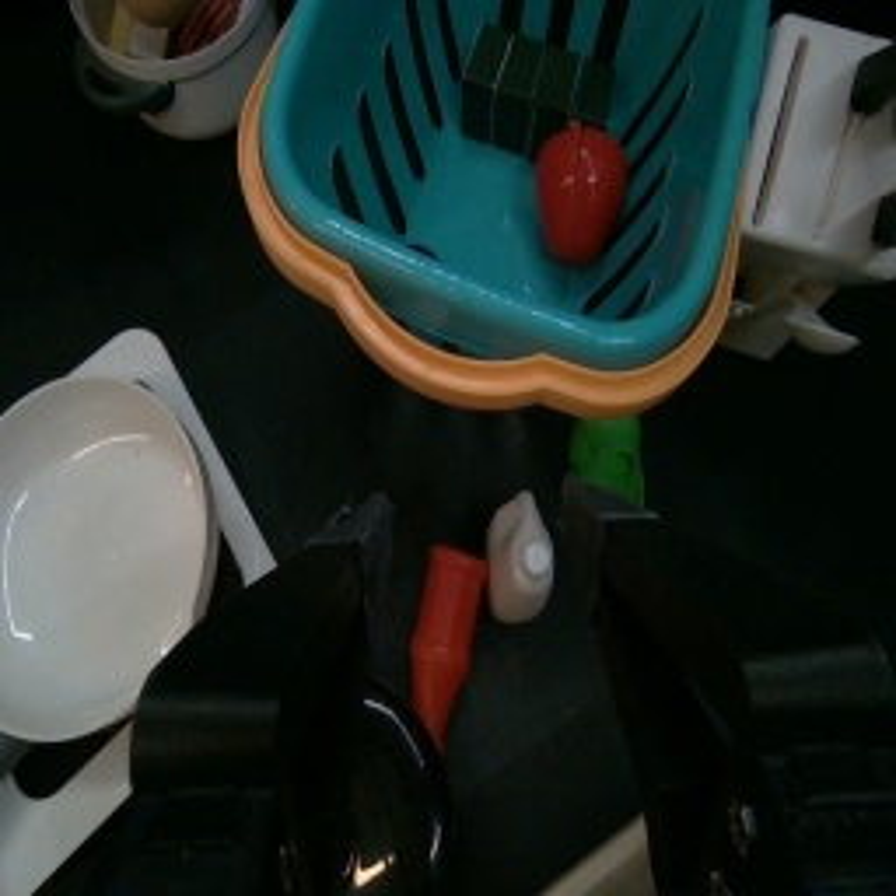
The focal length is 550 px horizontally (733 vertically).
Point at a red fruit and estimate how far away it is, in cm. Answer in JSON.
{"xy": [582, 194], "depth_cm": 29.2}
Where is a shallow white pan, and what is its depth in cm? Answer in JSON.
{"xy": [103, 544], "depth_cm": 25.7}
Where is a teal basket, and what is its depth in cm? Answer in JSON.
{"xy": [488, 215], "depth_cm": 33.2}
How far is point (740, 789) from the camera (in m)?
0.075
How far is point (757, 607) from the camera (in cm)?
8.2
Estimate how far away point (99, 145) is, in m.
0.351
